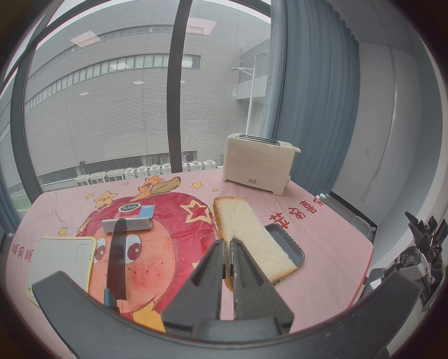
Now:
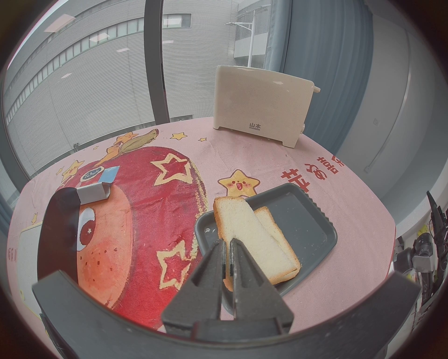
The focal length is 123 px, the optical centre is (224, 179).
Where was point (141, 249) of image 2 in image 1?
[181, 261]
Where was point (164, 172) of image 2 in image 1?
[190, 214]
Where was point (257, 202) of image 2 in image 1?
hidden
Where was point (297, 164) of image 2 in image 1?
[282, 208]
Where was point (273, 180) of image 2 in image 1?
[263, 221]
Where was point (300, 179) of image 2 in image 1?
[283, 219]
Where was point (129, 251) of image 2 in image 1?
[173, 263]
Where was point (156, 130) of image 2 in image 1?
[178, 178]
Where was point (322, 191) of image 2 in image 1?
[299, 227]
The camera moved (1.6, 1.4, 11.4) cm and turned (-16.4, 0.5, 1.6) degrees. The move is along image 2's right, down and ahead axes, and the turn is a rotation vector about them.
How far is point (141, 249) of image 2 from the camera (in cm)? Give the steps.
Same point in image 1: (181, 261)
Lens distortion: too large to triangulate
Depth ≈ 10.7 cm
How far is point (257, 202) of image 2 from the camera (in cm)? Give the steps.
Same point in image 1: hidden, so can't triangulate
Depth ≈ 15.0 cm
